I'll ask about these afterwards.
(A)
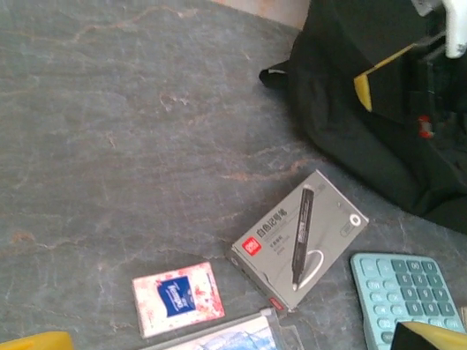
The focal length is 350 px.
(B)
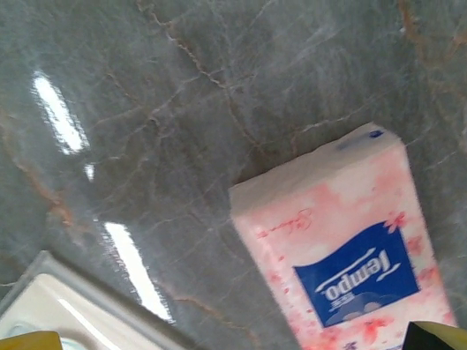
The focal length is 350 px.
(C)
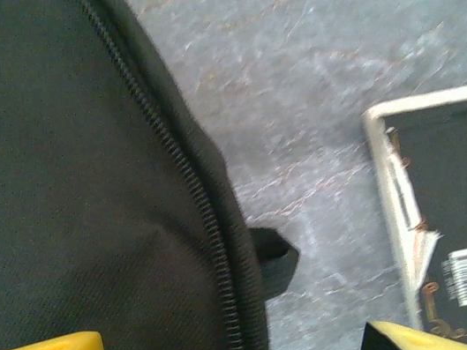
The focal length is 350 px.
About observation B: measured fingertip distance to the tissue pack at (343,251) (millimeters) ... 41
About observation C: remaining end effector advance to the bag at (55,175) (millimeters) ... 88
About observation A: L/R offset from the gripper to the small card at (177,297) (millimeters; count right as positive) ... -49
